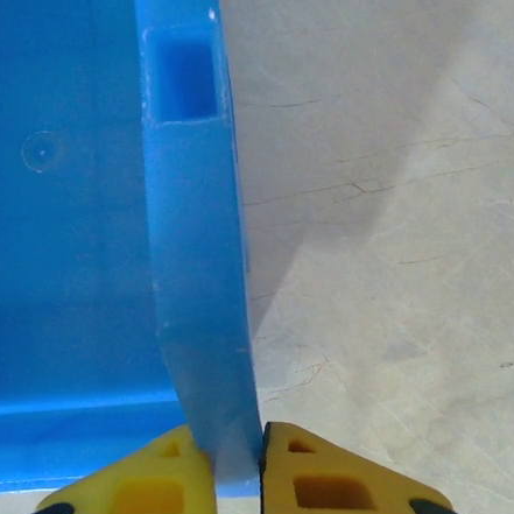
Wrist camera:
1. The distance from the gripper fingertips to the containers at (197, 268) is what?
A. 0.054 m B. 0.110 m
A. 0.054 m
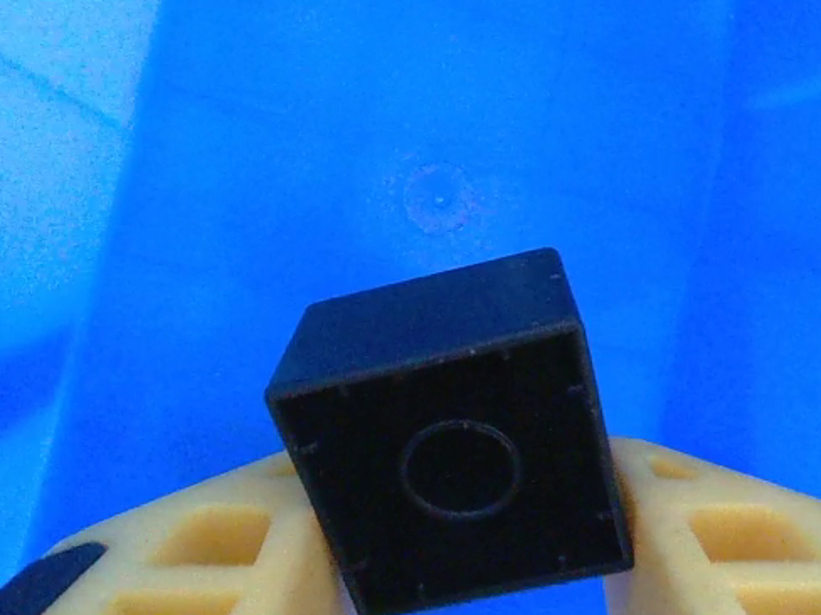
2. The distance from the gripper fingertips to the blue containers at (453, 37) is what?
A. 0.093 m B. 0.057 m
A. 0.093 m
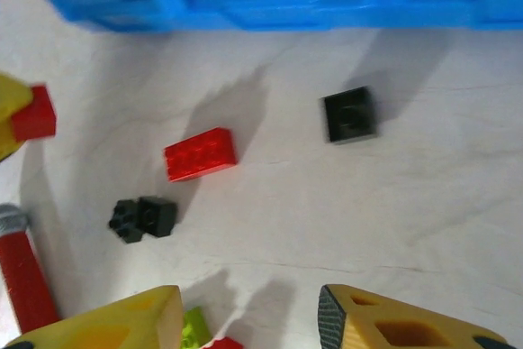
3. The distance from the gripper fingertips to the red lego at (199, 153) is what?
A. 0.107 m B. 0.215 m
B. 0.215 m
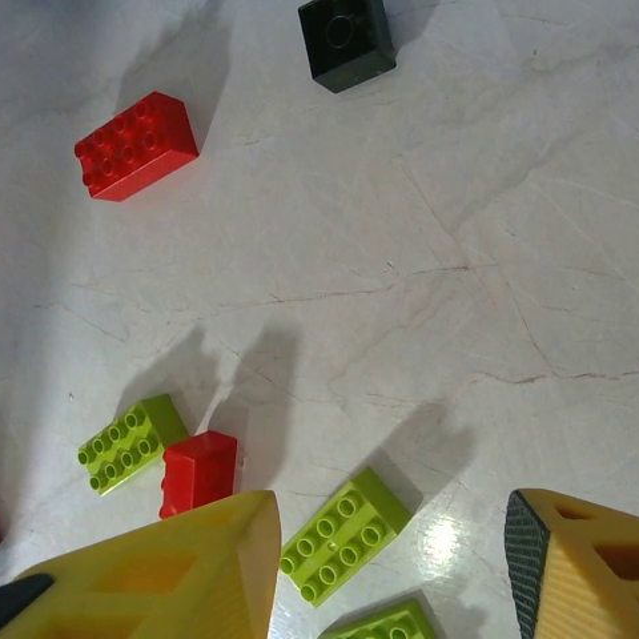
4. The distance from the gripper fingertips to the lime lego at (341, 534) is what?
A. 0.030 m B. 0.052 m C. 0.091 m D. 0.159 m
D. 0.159 m
